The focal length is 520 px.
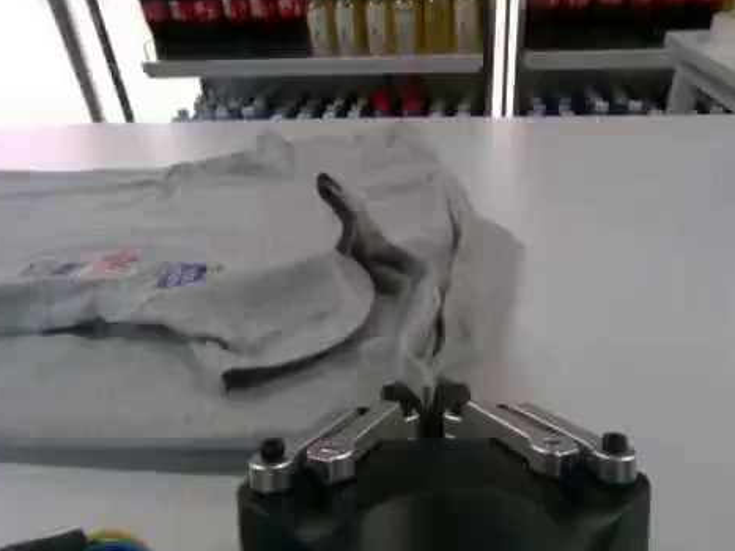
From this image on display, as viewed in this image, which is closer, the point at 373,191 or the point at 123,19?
the point at 373,191

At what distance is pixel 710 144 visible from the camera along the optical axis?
1.599 ft

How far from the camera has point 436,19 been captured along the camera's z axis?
1.237 m

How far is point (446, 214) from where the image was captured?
37.0 cm

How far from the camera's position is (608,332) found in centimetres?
27.3

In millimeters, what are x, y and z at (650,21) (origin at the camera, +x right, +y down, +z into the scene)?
(656, -588, 1152)

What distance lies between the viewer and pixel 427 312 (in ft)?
0.858

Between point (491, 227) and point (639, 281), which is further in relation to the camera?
point (491, 227)

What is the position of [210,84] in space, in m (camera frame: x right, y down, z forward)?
(-0.492, -0.603, 1.701)

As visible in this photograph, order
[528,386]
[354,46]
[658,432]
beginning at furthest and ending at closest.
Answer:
[354,46] → [528,386] → [658,432]

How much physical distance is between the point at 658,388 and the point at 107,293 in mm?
296

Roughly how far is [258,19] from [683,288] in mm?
1295

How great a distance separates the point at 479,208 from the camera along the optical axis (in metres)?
0.406

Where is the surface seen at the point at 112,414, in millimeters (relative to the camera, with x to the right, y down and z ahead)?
(-117, 64, 249)

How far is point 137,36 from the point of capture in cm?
207.0

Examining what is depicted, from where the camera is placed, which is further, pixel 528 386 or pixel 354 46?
pixel 354 46

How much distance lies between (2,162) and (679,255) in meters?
0.666

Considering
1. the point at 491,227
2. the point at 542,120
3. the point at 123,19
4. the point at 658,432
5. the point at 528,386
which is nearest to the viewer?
the point at 658,432

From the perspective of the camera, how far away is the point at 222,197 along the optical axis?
45.1 centimetres

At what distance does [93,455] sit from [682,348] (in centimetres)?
28.9

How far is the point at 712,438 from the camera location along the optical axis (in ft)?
0.687

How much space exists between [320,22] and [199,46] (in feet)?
1.114

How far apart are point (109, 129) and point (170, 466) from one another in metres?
0.570
